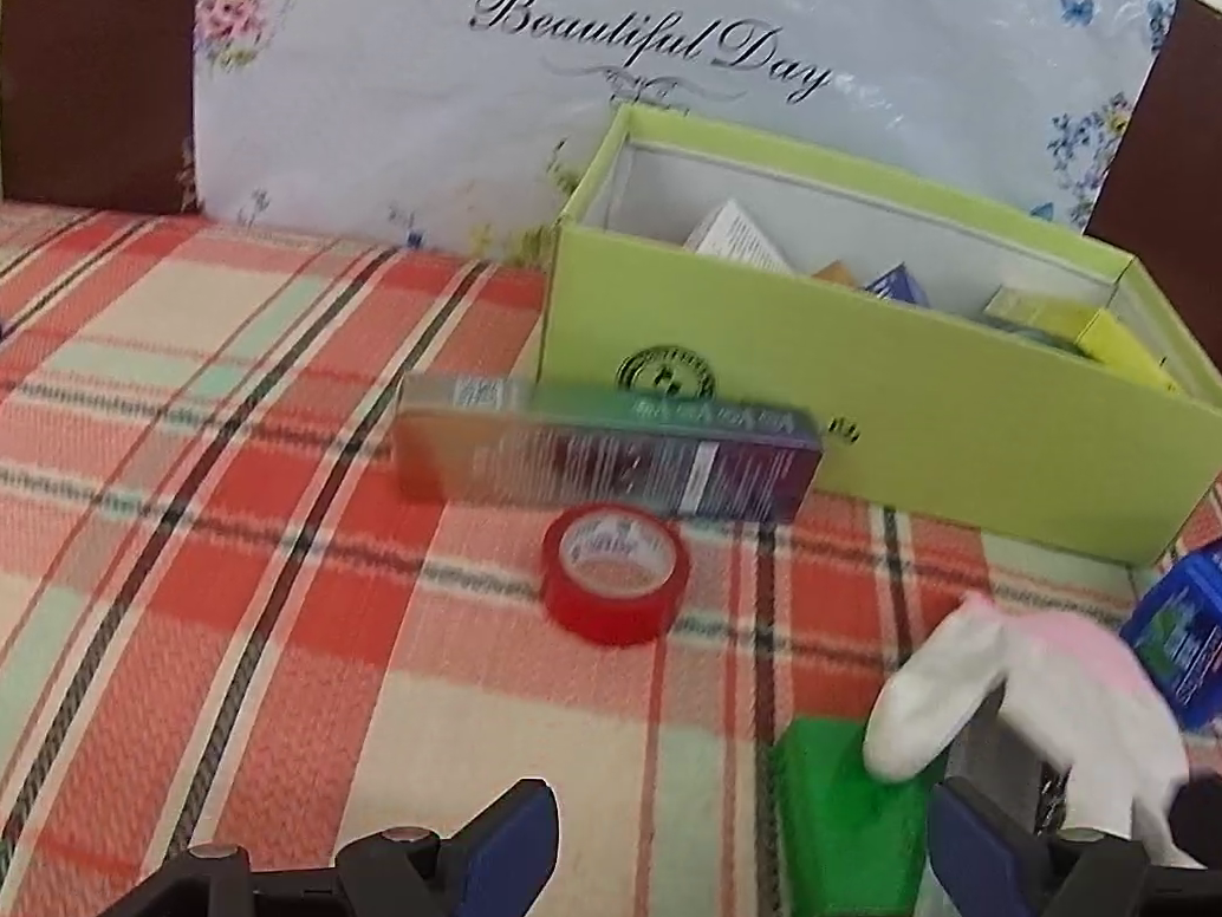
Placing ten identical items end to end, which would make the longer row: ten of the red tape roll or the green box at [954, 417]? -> the green box
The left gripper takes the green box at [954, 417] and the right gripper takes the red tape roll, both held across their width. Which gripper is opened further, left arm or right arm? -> left arm
